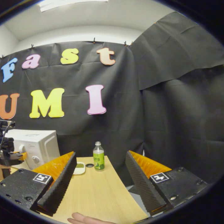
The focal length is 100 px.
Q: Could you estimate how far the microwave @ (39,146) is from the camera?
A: 35.5 cm
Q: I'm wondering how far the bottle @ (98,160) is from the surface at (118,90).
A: 70.0 cm
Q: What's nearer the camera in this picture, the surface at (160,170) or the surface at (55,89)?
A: the surface at (160,170)
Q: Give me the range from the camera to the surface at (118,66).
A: 92.1 cm
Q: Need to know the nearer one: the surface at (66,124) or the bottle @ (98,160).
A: the bottle @ (98,160)
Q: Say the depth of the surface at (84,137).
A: 81.7 cm
